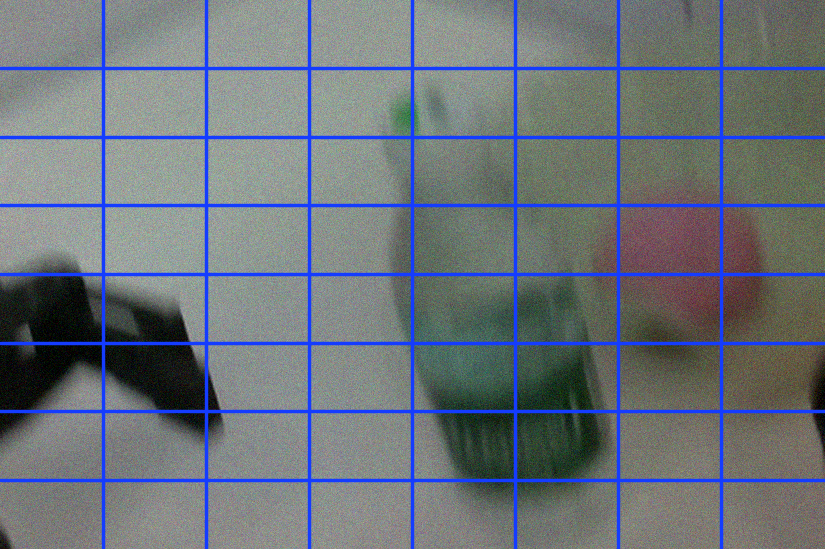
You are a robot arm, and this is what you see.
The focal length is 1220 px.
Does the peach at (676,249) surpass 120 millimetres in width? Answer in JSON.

{"value": false}

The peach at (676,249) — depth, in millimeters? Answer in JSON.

{"value_mm": 478}

